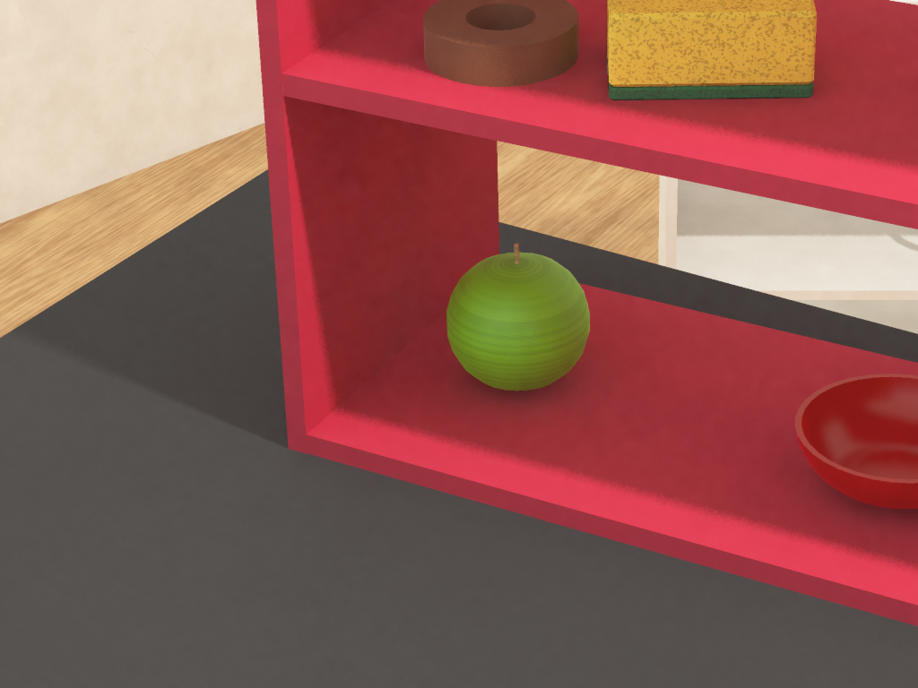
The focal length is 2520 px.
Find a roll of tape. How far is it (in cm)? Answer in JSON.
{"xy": [500, 40], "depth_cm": 112.0}
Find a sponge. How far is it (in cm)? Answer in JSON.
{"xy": [710, 49], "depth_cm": 109.2}
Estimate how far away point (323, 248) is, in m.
1.212
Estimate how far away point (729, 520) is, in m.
1.163
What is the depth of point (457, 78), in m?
1.128
